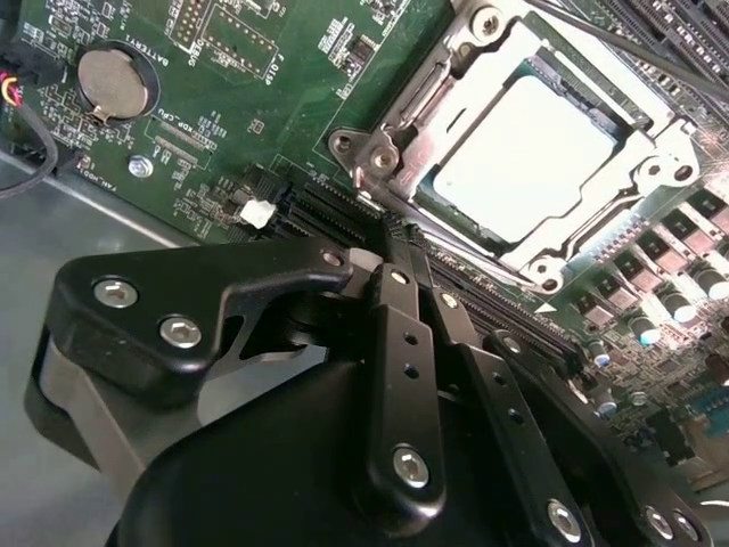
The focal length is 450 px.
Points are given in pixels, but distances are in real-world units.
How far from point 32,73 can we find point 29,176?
35 mm

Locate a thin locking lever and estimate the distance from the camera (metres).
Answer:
(649, 55), 0.124 metres

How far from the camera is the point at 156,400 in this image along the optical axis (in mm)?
68

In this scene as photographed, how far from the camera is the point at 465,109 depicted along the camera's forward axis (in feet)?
0.43

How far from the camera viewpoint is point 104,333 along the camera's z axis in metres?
0.07

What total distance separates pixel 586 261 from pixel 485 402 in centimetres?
10.4

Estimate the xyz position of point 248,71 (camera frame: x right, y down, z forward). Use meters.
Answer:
(-0.034, -0.059, 0.133)

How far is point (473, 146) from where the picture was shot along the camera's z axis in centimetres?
13.4

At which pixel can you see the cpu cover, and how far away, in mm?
(592, 228), 154 mm

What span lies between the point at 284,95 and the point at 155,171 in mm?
53

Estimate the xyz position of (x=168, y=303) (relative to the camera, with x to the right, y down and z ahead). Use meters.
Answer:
(-0.032, 0.005, 0.074)

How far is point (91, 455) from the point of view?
0.07 m

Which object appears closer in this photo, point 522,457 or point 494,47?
point 522,457

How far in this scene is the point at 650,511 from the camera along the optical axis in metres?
0.08

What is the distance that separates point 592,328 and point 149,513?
178 mm

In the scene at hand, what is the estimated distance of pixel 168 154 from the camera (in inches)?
5.88

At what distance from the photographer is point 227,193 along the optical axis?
0.16 m

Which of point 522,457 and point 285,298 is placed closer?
point 522,457

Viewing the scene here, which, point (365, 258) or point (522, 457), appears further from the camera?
point (365, 258)
